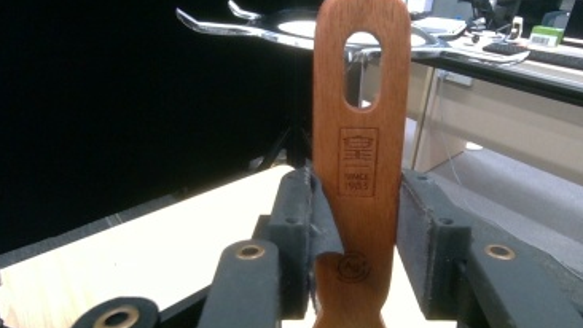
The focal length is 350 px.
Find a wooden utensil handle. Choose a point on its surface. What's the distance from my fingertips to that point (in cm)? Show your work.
Where the fingertips would meet: at (348, 198), depth: about 11.2 cm
Wooden utensil handle: at (357, 134), depth: about 9.4 cm
Ahead = object depth - fingertip depth = 9.4 - 11.2 = -1.8 cm
Right of the fingertips: about 0.1 cm
Down from the fingertips: about -1.9 cm
Distance = sqrt(ahead^2 + right^2 + down^2) = sqrt((-1.8)^2 + 0.1^2 + (-1.9)^2) = 2.6 cm
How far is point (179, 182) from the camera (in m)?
1.13
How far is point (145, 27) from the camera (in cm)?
88.8
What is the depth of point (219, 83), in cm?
111.1
